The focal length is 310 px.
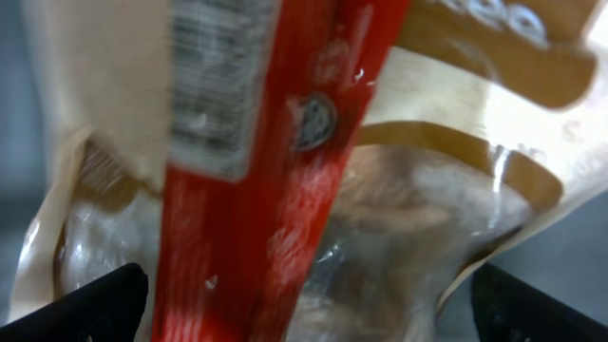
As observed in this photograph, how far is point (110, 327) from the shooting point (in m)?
0.08

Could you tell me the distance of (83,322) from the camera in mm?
69

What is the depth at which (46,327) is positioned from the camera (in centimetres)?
6.0

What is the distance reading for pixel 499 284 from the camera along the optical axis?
0.08 meters

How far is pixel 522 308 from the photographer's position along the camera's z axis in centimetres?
6.9
